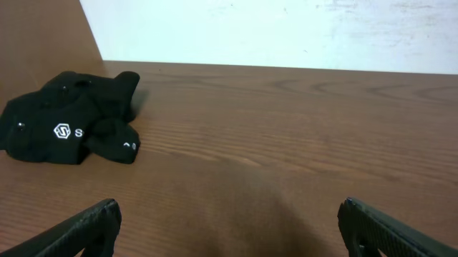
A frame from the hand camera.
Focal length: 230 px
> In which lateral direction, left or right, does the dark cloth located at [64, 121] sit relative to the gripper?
left
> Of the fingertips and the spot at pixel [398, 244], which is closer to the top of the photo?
the fingertips
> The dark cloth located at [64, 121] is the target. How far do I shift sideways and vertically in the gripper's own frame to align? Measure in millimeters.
left by 247 mm, then down by 69 mm
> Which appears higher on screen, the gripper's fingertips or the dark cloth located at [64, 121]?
the dark cloth located at [64, 121]
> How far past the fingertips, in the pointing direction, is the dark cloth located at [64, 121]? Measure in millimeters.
241 mm
